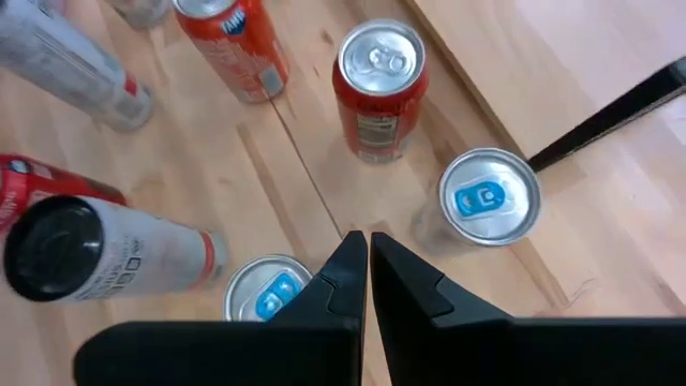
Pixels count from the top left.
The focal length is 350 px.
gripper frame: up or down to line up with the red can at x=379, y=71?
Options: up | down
up
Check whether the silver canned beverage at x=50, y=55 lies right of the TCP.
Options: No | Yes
No
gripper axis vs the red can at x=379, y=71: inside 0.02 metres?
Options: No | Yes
No
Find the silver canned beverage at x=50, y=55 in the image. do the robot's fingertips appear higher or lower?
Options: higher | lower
lower
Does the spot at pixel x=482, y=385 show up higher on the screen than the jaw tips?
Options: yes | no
no
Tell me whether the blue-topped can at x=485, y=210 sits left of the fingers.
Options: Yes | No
No
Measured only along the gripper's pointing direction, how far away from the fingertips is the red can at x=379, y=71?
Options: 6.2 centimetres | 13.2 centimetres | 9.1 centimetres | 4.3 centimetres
13.2 centimetres
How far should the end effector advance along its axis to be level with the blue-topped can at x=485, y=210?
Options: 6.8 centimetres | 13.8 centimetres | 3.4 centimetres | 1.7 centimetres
6.8 centimetres
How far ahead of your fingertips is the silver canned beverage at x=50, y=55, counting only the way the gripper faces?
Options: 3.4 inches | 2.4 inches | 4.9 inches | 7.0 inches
7.0 inches
